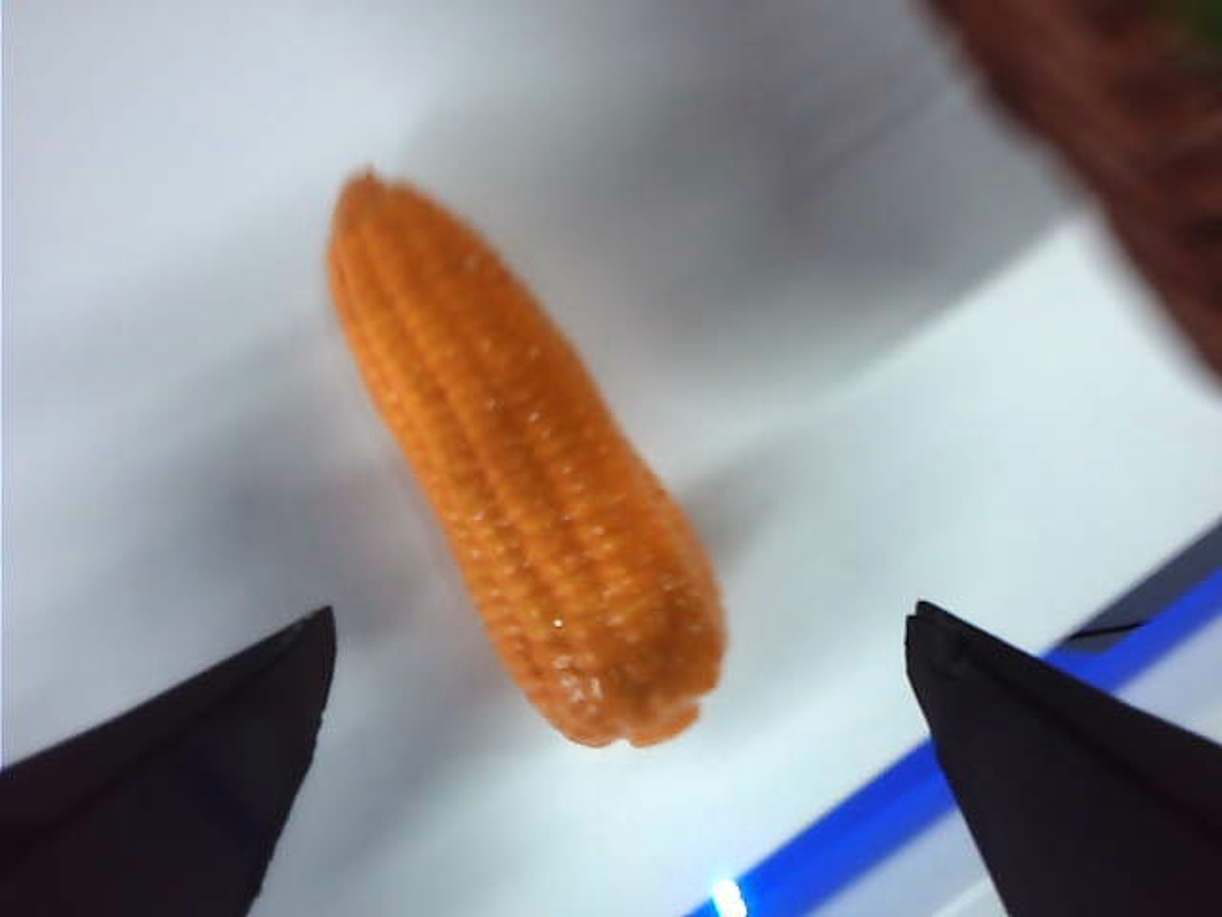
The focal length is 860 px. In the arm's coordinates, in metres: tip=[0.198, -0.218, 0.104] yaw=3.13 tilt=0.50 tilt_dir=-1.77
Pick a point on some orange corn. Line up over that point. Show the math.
Orange corn: pixel (583, 564)
Spot straight below the gripper: (614, 627)
Error right in the picture ≈ -0.005 m
Error up in the picture ≈ 0.011 m
Picture right, in the arm's axes = (cos(yaw), sin(yaw)) = (cos(3.13), sin(3.13)) = (-1.000, 0.012)
Picture up, in the arm's axes = (-sin(yaw), cos(yaw)) = (-0.012, -1.000)
Move = error right · picture right + error up · picture up = -0.005 · (-1.000, 0.012) + 0.011 · (-0.012, -1.000) = (0.005, -0.011) m
New position = tip + move = (0.198, -0.218) + (0.005, -0.011) = (0.203, -0.229) m
Distance to move = √(0.005² + (-0.011)²) = 0.012 m
Already lined up (within 0.02 m)? 0.012 < 0.02, so yes
